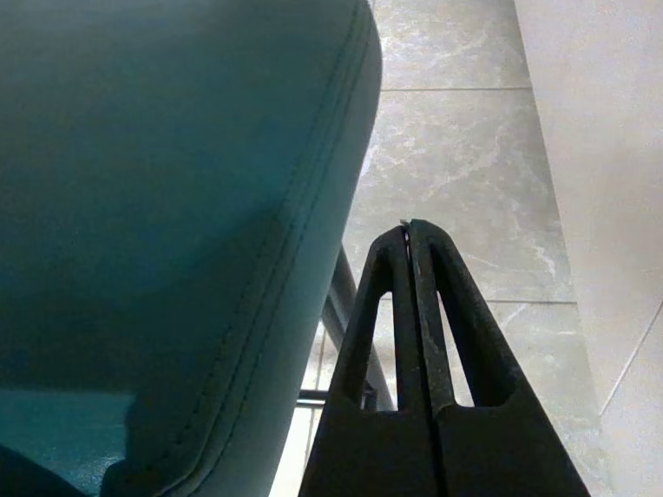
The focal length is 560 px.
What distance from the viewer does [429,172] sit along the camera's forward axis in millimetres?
1106

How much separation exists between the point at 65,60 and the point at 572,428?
0.71 m

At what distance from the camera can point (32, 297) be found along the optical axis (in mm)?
157

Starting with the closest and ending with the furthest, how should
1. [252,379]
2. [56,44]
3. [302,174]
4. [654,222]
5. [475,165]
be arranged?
[252,379]
[302,174]
[56,44]
[654,222]
[475,165]

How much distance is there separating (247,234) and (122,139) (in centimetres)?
7.1

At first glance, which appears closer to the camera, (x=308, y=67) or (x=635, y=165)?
(x=308, y=67)

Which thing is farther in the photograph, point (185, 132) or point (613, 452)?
point (613, 452)

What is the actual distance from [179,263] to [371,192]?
932 mm

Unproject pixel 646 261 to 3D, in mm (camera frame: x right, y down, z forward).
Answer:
(339, 14, 580)

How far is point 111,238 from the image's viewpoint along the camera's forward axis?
0.560 feet

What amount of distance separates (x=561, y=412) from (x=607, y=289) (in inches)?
6.96

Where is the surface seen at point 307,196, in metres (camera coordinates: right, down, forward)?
(-0.008, -0.017, 0.183)

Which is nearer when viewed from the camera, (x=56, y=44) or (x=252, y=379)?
(x=252, y=379)

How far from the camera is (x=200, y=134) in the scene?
0.20 metres

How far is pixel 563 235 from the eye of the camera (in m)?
0.94

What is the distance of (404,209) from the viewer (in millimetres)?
1030

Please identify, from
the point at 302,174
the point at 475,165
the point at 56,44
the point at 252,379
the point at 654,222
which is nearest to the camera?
the point at 252,379

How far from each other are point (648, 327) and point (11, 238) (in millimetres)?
581

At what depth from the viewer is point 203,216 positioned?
0.17 meters

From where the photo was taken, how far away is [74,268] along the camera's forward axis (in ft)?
0.54

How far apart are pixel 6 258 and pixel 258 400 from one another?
8.9 centimetres

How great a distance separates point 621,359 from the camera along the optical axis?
2.106ft

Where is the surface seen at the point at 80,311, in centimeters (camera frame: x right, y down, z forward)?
(-6.7, 1.7, 15.2)
